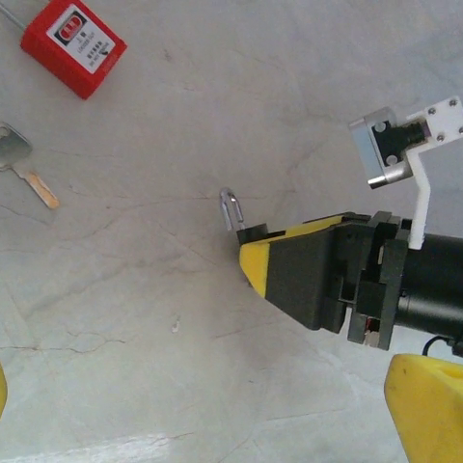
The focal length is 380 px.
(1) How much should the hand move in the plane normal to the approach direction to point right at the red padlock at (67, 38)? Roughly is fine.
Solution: Left: 3 inches, up: 3 inches
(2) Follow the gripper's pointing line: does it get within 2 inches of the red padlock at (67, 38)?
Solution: No
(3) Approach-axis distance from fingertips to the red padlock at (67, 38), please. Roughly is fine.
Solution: 6 inches
